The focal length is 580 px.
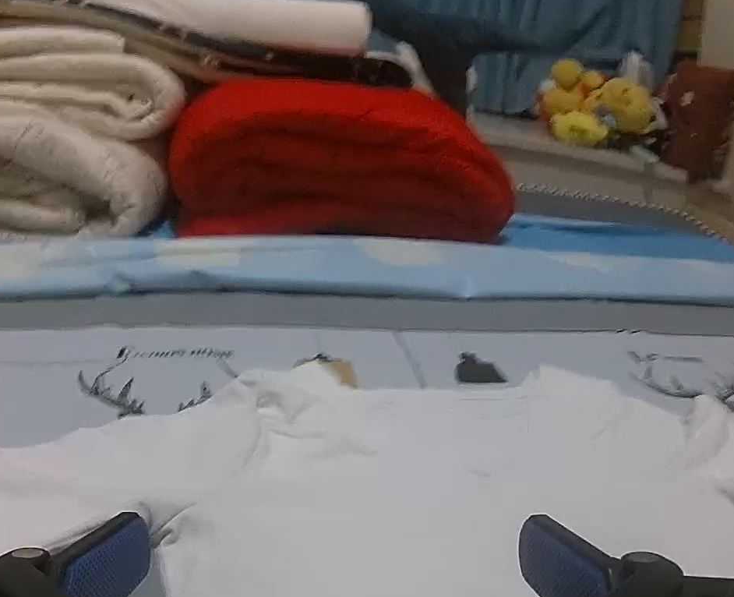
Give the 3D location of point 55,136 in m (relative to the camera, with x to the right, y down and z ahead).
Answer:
(-0.478, -0.270, 0.791)

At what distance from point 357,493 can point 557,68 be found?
162.2cm

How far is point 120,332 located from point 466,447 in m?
0.407

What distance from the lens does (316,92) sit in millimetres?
904

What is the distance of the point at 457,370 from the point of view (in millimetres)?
631

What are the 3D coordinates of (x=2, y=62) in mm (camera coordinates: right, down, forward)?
(-598, -424, 781)

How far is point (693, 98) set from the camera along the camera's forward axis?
5.114ft

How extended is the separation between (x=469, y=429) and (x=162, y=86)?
72.4 centimetres

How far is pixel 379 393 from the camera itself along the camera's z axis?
22.33 inches

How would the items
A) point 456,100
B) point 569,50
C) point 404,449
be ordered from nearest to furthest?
1. point 404,449
2. point 456,100
3. point 569,50

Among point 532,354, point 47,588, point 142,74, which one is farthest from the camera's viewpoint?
point 142,74

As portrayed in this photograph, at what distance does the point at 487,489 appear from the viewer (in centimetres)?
44.9

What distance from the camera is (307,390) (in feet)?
1.771

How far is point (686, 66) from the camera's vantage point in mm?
1650

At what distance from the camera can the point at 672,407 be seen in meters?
0.599

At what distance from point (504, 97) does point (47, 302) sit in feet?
6.218

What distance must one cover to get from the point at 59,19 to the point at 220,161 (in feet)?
1.311

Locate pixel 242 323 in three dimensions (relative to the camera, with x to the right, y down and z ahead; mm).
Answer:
(-147, 28, 677)

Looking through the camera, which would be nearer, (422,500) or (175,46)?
(422,500)

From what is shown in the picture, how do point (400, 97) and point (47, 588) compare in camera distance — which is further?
point (400, 97)

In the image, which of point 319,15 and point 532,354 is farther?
point 319,15

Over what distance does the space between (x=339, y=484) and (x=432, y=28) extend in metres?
0.924

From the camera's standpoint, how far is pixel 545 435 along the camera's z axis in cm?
52.8
